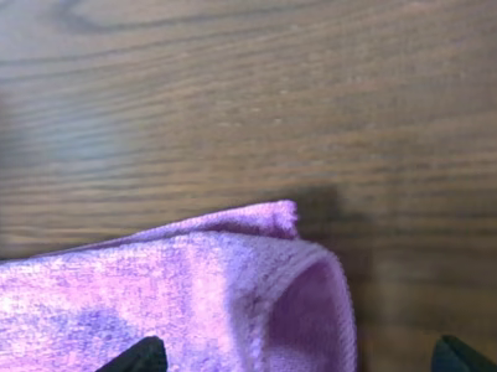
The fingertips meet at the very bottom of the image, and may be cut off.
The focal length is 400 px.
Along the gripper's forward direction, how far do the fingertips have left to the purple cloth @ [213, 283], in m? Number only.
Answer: 0.046
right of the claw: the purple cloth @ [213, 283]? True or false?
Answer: false
